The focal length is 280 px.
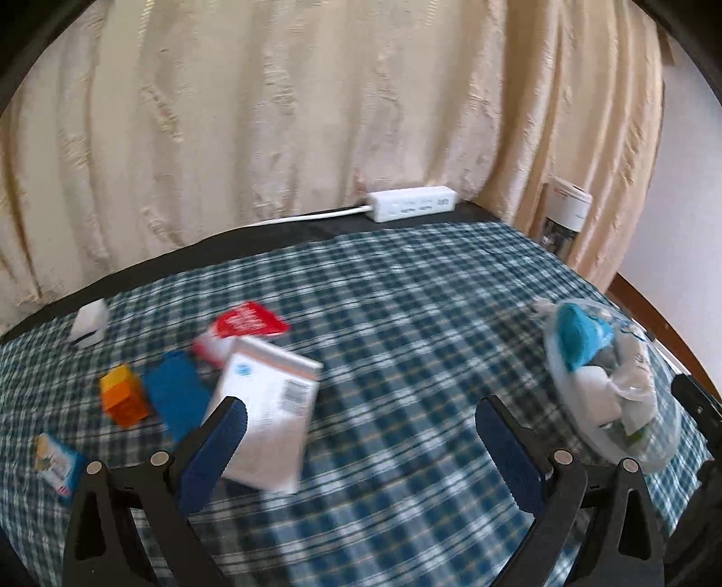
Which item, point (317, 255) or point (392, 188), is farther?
point (392, 188)

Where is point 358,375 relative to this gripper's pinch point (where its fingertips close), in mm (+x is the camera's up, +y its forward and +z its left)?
(-13, 93, 4)

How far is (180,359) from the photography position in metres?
0.193

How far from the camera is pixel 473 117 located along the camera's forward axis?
35.7 centimetres

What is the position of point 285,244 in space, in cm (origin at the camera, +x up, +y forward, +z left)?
(10.2, 37.0, 10.8)

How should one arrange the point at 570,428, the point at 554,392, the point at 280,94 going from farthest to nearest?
the point at 280,94, the point at 554,392, the point at 570,428

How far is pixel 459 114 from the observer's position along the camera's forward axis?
0.358 meters

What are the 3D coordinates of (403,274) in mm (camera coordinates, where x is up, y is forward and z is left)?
(51, 330, -48)

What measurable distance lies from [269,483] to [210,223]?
368 millimetres

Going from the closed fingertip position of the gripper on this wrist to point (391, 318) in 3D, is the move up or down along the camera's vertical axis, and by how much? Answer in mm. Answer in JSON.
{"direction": "up", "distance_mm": 33}

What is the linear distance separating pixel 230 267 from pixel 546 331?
369mm

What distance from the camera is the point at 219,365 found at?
196mm

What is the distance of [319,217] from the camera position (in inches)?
15.92

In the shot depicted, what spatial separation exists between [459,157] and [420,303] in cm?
34.1

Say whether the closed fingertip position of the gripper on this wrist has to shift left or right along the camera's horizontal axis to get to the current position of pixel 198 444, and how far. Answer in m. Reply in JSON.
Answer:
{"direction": "left", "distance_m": 0.050}

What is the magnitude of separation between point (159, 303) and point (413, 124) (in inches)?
17.95

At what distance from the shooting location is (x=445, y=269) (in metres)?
0.342

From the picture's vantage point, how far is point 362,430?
187mm

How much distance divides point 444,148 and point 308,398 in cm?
46.1

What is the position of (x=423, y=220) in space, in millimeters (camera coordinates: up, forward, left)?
(168, 455, -104)

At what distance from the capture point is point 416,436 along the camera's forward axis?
0.185 m

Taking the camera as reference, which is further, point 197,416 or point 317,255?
point 317,255

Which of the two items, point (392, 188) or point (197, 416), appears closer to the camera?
point (197, 416)

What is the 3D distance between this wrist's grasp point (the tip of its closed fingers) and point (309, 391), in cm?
7.1

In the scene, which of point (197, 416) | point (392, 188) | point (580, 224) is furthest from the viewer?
point (580, 224)

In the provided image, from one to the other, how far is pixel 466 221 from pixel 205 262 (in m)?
0.443

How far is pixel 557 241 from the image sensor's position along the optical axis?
1.820 ft
